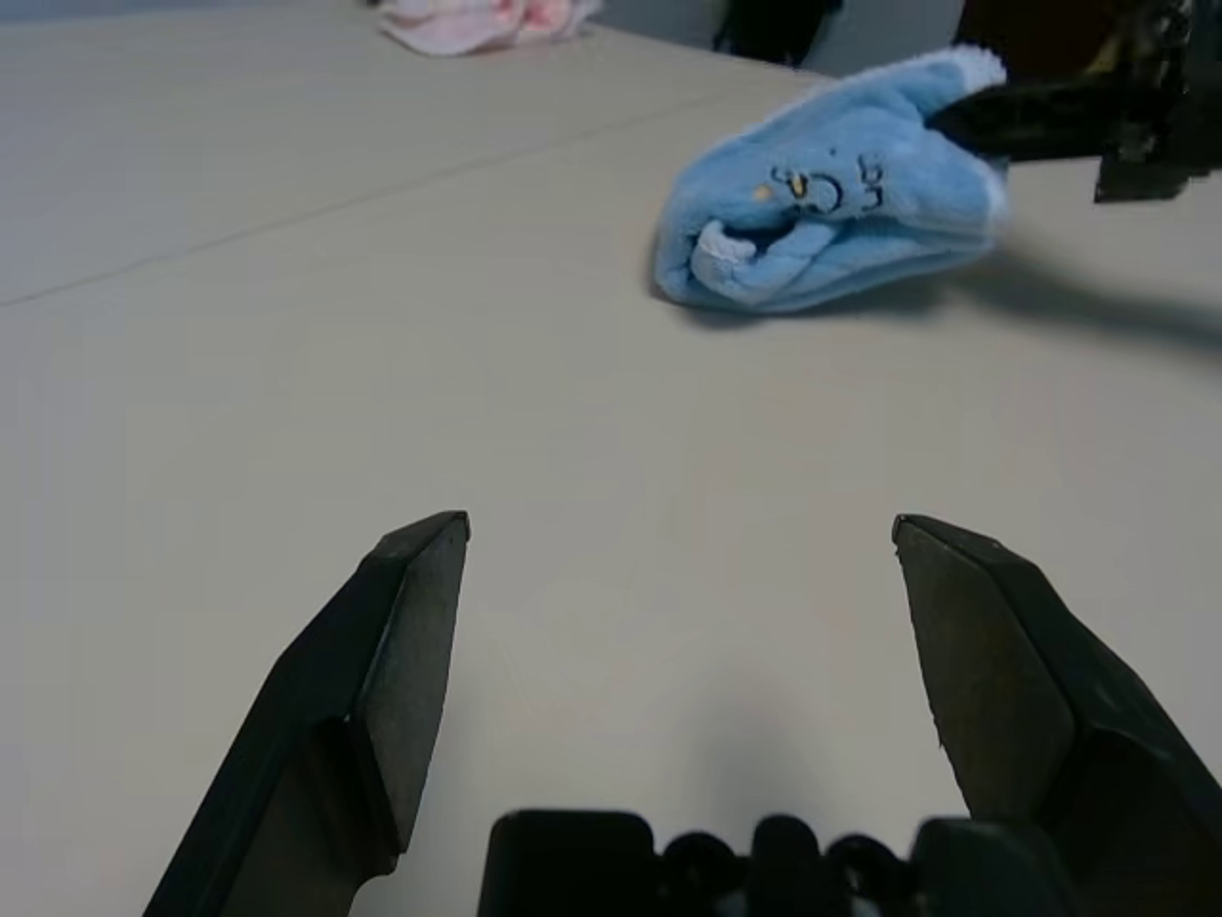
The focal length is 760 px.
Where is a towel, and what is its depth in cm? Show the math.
Pixel: (837, 199)
Edges: (658, 240), (966, 152)
Span in pixels = sqrt((966 - 658)**2 + (240 - 152)**2) = 320 px
True span ~ 13.0 cm
Distance from the camera = focal length * true span / span in pixels = 760 * 13.0 / 320 = 30.9 cm
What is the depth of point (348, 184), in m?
0.45
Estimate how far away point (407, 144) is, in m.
0.51
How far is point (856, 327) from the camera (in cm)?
35.2
